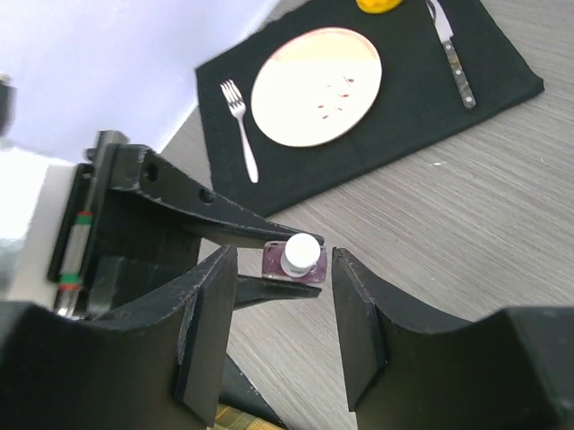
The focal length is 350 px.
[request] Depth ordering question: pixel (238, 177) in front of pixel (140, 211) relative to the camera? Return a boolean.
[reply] false
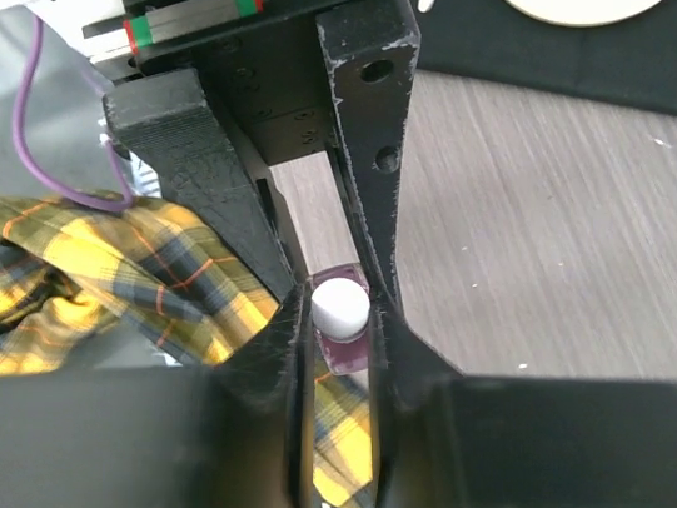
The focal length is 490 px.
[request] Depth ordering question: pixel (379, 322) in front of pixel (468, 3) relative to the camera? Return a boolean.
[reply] true
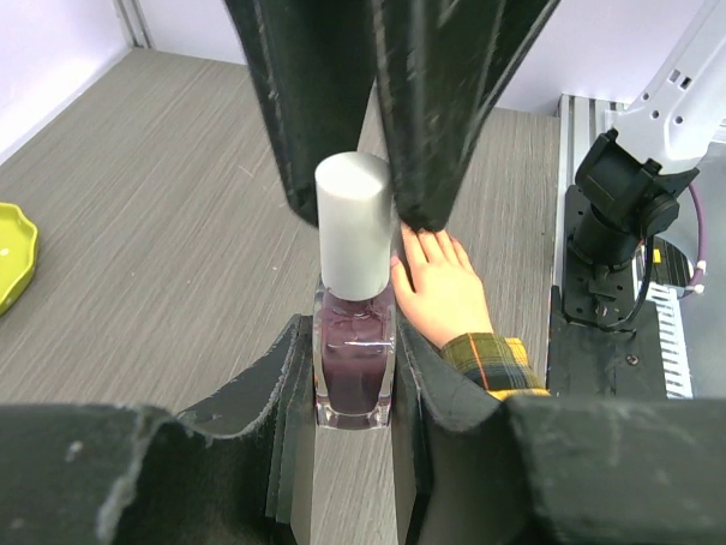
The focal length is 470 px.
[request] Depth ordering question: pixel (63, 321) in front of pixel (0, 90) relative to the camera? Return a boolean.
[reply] true
